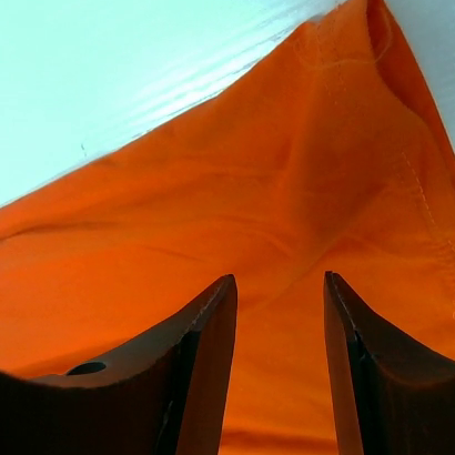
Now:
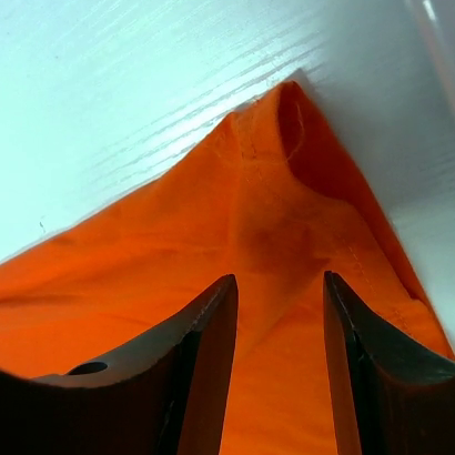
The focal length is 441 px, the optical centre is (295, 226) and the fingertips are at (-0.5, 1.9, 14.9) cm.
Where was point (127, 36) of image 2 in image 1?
out of view
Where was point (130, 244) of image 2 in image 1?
[180, 167]
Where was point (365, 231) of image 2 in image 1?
[434, 150]
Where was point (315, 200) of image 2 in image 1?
[386, 117]
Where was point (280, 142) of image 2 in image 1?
[369, 41]
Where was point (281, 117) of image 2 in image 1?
[369, 17]
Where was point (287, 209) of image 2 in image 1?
[356, 126]
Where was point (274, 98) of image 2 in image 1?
out of view
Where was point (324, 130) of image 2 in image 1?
[402, 43]
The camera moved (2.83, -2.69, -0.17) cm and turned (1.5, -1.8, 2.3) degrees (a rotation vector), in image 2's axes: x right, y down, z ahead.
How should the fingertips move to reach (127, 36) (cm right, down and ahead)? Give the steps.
Same point in image 1: out of view, so can't triangulate
Estimated depth ≈ 15.6 cm
Right of the camera = (x - centre x) × depth / focal length = (127 - 295) × 15.6 / 441 = -5.9 cm
Down from the camera = (y - centre y) × depth / focal length = (36 - 226) × 15.6 / 441 = -6.7 cm
From the fingertips = (right, down, depth) - fingertips = (-5.9, -6.7, 15.6) - (-0.5, 1.9, 14.9) = (-5.4, -8.6, 0.7) cm
Would closing now pinch that exact spot? no
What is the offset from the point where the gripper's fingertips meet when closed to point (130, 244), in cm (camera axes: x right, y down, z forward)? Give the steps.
Same point in image 1: (180, 167)
Lens distortion: small
Corrected for the turn = (180, 167) rotated by (-1.5, 1.8, -2.3) degrees = (193, 183)
Shift in x = 193 - 130 = 63 px
Pixels from centre = 193 - 295 = -102 px
Depth = (focal length × move right - pixels from centre × move ahead) / shift = (441 × 2.83 - (-102) × (-0.17)) / 63 = (1248.03 - 17.34) / 63 = 1230.69 / 63 = 19.5 cm
Right of the camera = (x - centre x) × depth / focal length = (130 - 295) × 19.5 / 441 = -7.3 cm
Down from the camera = (y - centre y) × depth / focal length = (244 - 226) × 19.5 / 441 = 0.8 cm
From the fingertips = (right, down, depth) - fingertips = (-7.3, 0.8, 19.5) - (-0.5, 1.9, 14.9) = (-6.8, -1.1, 4.6) cm
Would closing now pinch that exact spot? no
